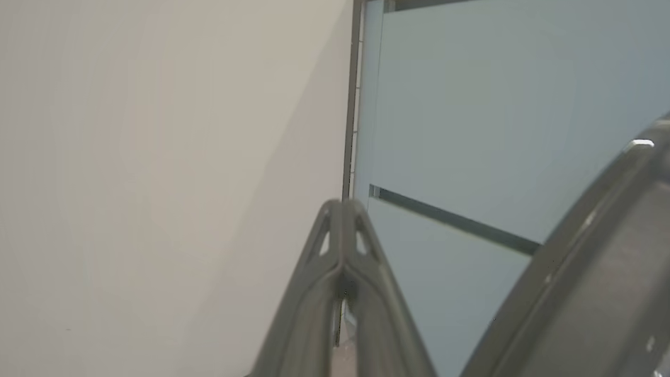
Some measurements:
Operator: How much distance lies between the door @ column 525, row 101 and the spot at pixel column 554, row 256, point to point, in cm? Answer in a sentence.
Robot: The distance is about 43.1 centimetres.
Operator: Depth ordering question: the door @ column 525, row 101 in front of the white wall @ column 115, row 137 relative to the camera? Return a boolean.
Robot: True
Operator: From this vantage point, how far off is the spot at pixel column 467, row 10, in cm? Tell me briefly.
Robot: Depth: 54.2 centimetres.
